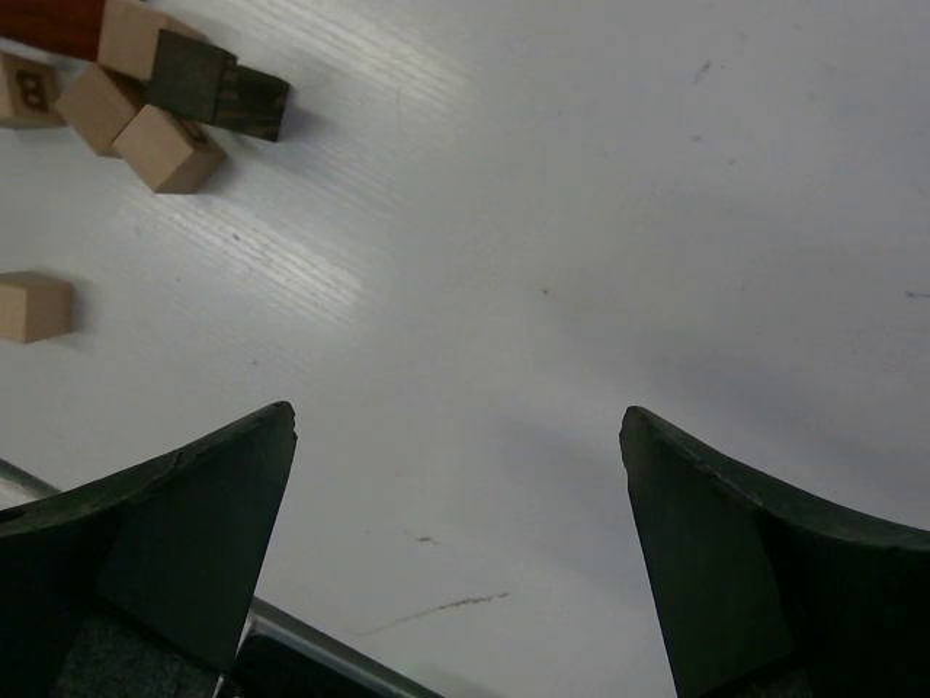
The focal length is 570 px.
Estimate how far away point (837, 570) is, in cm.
5.9
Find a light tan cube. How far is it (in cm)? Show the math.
Location: (26, 80)
Edges: (31, 61), (31, 127)
Span in pixels = 127 − 61 = 66 px
Actual span ≈ 3.0 cm
Distance from the camera = focal length × actual span ÷ span in pixels = 570 × 3.0 ÷ 66 = 25.9 cm
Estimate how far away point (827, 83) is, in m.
0.252
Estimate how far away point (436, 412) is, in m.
0.307
